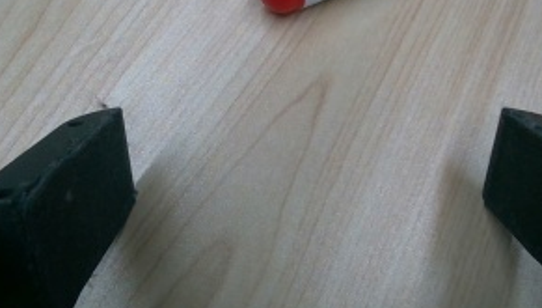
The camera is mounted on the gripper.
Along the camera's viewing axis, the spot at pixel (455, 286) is 9 cm out.
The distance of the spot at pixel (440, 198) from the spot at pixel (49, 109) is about 10 cm.
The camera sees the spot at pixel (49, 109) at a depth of 11 cm.
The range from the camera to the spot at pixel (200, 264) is 9 cm.
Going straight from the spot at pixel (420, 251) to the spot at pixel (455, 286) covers 1 cm.
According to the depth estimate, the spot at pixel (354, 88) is 11 cm from the camera.
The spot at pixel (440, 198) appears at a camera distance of 10 cm.
